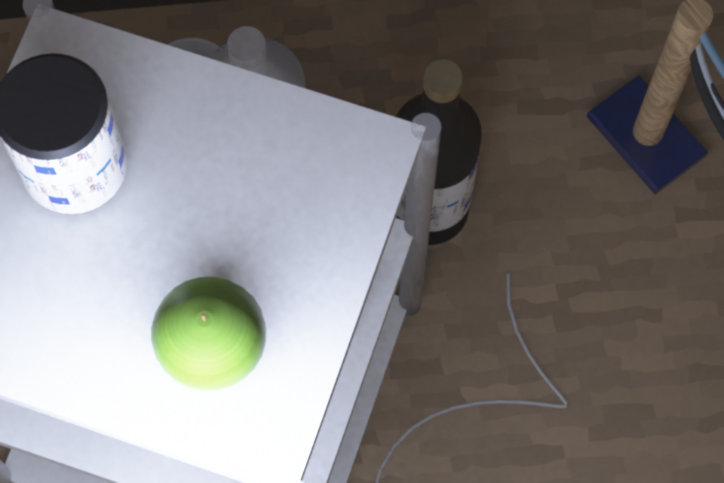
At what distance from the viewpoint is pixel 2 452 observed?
1615mm

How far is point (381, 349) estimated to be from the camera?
64.18 inches

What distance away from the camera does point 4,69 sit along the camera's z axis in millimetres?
1738

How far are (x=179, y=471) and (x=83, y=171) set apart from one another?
1.037 ft

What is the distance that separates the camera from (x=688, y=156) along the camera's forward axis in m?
1.693

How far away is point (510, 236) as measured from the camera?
168.3 centimetres

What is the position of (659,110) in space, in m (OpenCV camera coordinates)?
(0.269, -0.118, 1.617)

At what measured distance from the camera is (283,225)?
1.229 meters

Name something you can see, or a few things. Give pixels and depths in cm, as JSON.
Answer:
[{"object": "can", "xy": [62, 133], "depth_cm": 113.2}]

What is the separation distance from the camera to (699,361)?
164.4 cm

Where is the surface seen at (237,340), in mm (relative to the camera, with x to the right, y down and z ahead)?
(-79, 63, 1137)

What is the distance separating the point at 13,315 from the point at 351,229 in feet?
0.777

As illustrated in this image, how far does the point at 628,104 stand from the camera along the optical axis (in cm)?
171.0

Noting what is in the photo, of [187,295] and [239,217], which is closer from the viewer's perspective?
[187,295]

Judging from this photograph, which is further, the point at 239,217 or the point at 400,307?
the point at 400,307

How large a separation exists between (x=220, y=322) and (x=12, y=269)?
0.173 meters

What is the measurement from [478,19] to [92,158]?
0.686m

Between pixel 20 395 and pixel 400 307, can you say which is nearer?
pixel 20 395
